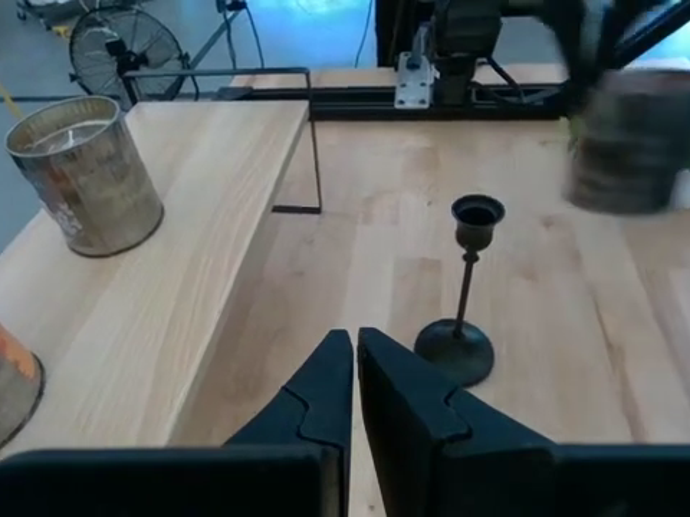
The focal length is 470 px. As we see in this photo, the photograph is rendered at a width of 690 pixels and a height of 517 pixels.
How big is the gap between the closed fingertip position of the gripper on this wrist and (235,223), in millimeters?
255

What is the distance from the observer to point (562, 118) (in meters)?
0.686

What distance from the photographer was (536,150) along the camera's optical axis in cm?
64.0

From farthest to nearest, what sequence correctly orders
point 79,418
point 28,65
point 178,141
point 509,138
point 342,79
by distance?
point 28,65, point 342,79, point 509,138, point 178,141, point 79,418

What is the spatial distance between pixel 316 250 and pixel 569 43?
1.008 ft

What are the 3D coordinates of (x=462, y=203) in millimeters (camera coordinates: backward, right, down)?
(-316, 76, -37)

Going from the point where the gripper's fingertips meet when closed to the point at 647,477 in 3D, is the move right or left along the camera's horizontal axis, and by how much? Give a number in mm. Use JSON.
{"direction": "right", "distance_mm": 22}

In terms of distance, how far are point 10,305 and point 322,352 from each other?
1.007 ft

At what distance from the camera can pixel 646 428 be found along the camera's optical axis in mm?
374

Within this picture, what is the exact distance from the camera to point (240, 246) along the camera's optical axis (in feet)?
1.080

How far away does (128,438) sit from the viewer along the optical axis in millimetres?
232

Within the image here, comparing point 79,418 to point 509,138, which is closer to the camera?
point 79,418

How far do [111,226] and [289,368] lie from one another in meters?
0.201

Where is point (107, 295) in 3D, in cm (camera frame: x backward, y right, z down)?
(-30.1, -16.1, 2.5)

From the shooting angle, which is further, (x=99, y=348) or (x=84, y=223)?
(x=84, y=223)

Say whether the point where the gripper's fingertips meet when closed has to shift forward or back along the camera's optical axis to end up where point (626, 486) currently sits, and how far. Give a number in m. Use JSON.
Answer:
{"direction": "back", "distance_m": 0.073}

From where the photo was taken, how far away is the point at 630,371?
0.409 m

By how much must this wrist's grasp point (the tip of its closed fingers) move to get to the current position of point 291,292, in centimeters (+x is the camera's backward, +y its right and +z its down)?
(-37.9, -5.8, 1.5)

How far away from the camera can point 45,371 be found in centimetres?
26.1

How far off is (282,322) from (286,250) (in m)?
0.102

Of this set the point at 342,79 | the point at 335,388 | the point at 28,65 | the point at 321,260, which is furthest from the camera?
the point at 28,65

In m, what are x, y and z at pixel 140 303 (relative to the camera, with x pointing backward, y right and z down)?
(-0.295, -0.135, 0.030)

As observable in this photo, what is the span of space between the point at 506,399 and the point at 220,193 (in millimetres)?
291

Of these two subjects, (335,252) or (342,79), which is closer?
(335,252)

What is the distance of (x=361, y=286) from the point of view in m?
0.490

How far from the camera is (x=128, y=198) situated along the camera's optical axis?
31.3 cm

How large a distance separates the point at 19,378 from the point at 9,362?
0.012 meters
